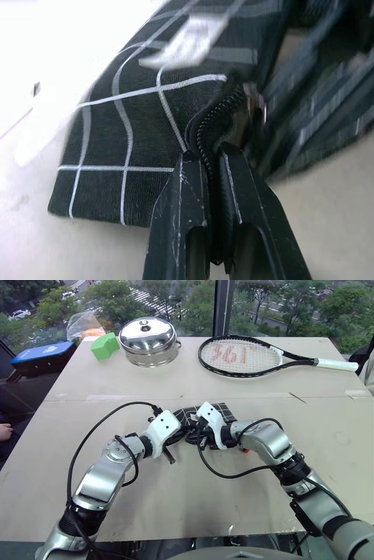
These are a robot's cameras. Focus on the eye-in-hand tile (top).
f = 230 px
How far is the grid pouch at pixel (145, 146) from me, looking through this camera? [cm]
The grid pouch at pixel (145, 146) sits about 11.7 centimetres away.
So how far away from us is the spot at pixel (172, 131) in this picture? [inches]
It's roughly 4.3 inches from the lens.
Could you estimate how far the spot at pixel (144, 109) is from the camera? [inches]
It's roughly 4.8 inches from the lens.
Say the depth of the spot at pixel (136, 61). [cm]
Its depth is about 13.7 centimetres.
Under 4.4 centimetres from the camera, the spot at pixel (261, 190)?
nope
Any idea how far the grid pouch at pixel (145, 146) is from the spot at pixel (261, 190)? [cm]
Around 6.8 centimetres, point to point.
